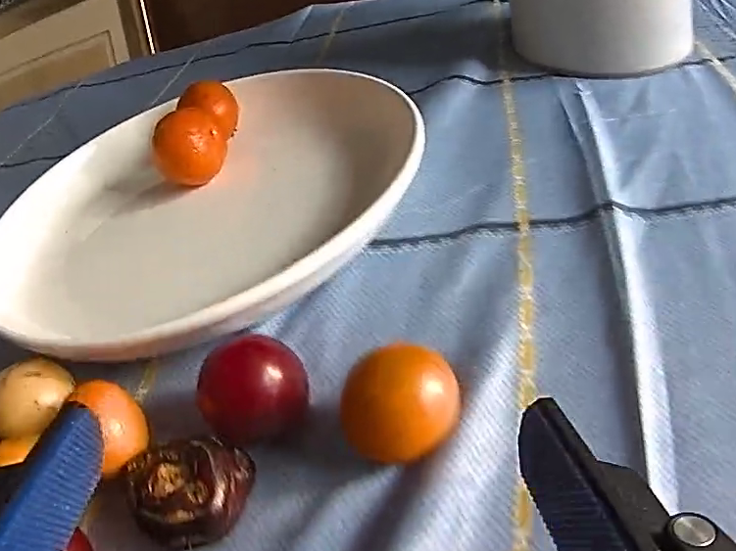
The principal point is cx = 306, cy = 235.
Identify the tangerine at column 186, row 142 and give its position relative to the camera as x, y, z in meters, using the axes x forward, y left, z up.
(0.343, 0.074, 0.060)
